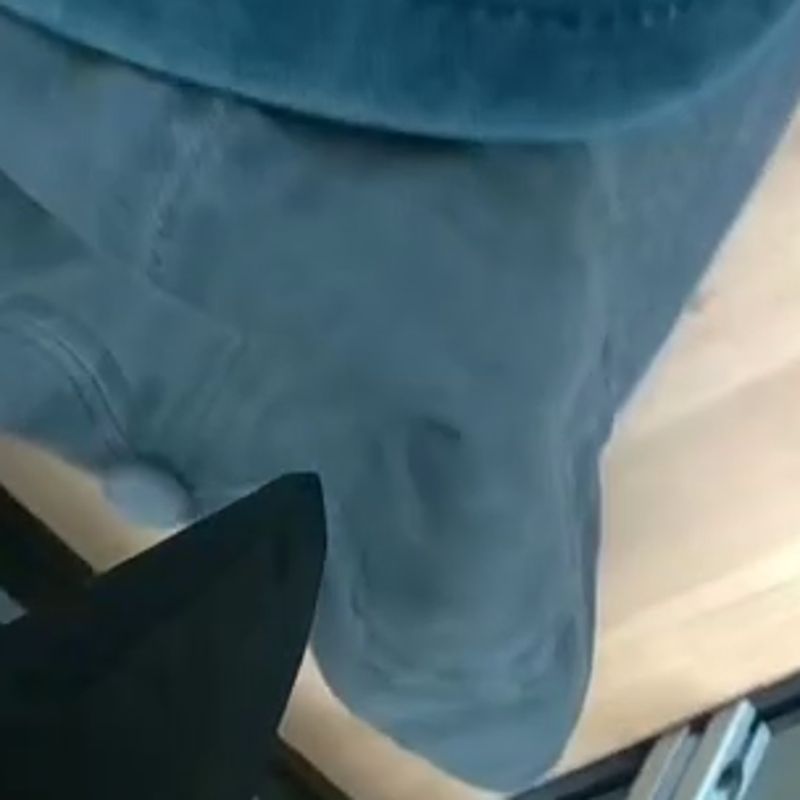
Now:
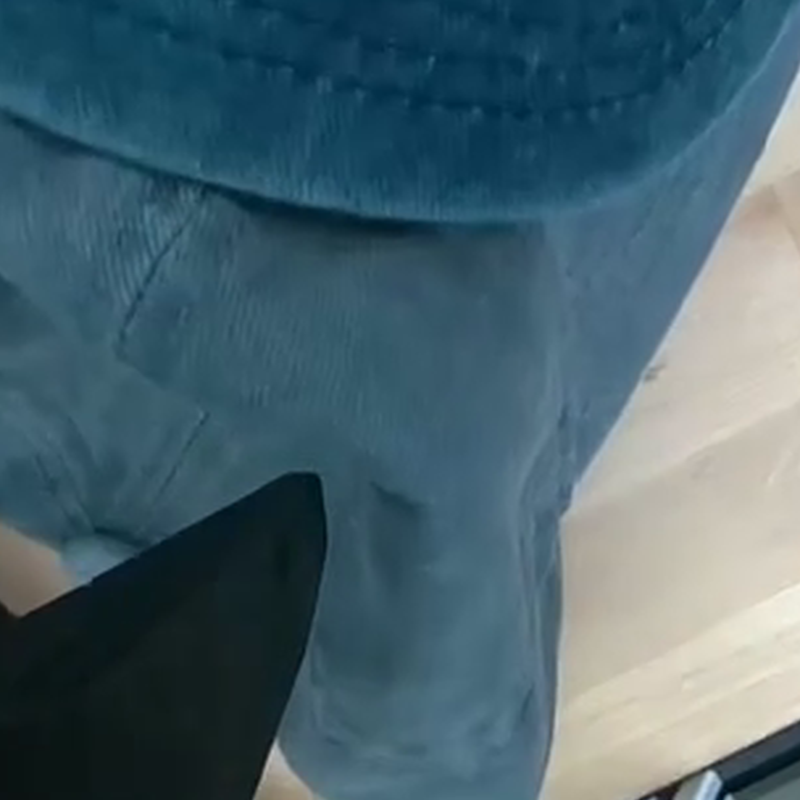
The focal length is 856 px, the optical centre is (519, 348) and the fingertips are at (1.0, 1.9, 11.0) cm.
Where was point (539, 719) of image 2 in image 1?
[578, 650]
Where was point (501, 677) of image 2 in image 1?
[541, 607]
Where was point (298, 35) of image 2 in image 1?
out of view
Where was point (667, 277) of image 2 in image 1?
[715, 203]
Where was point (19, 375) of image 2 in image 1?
[53, 299]
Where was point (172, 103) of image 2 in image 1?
[199, 8]
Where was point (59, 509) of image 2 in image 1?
[98, 436]
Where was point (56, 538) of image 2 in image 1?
[98, 465]
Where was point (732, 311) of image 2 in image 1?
[783, 238]
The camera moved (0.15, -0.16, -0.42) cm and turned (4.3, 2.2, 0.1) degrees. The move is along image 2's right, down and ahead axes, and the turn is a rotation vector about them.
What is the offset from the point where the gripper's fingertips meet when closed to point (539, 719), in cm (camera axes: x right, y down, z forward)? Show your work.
Same point in image 1: (578, 650)
Lens distortion: small
Without the rotation = (578, 650) rotated by (-4.3, -2.2, -0.1) degrees = (547, 724)
Parallax in x = 547 - 539 = 8 px, too small to triangulate
Depth by eye: about 14.2 cm
Right of the camera = (x - centre x) * depth / focal length = (539 - 519) * 14.2 / 856 = 0.3 cm
Down from the camera = (y - centre y) * depth / focal length = (719 - 348) * 14.2 / 856 = 6.2 cm
From the fingertips = (right, down, depth) - fingertips = (0.3, 6.2, 14.2) - (1.0, 1.9, 11.0) = (-0.7, 4.3, 3.2) cm
Would the fingertips close on that exact spot? no
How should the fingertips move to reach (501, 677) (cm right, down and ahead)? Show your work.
Same point in image 1: (541, 607)
Lens distortion: small
Without the rotation = (541, 607) rotated by (-4.3, -2.2, -0.1) degrees = (509, 679)
Parallax in x = 509 - 501 = 8 px, too small to triangulate
Depth by eye: about 12.3 cm
Right of the camera = (x - centre x) * depth / focal length = (501 - 519) * 12.3 / 856 = -0.3 cm
Down from the camera = (y - centre y) * depth / focal length = (677 - 348) * 12.3 / 856 = 4.7 cm
From the fingertips = (right, down, depth) - fingertips = (-0.3, 4.7, 12.3) - (1.0, 1.9, 11.0) = (-1.3, 2.8, 1.3) cm
Would the fingertips close on that exact spot? no
